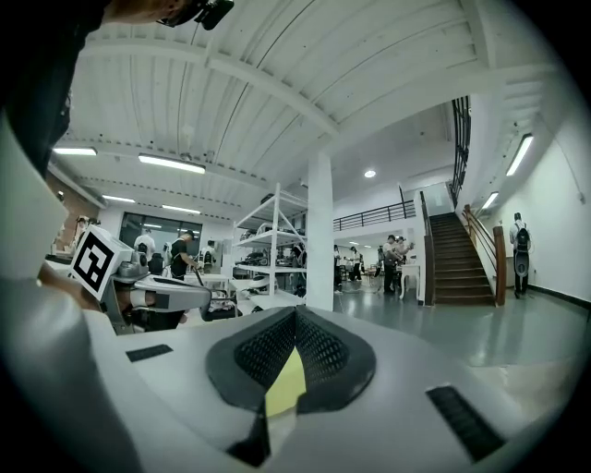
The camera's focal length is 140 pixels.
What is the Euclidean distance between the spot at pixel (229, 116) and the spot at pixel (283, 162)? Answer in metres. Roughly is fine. 1.2
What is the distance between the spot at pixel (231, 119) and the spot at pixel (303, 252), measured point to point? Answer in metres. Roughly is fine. 3.2
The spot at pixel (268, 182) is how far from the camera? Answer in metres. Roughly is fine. 3.0
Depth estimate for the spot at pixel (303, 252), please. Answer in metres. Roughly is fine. 3.7
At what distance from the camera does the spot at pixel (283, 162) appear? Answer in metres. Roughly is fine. 2.4
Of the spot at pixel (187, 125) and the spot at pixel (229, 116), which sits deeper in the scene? spot at pixel (229, 116)
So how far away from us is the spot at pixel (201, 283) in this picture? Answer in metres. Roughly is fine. 1.4
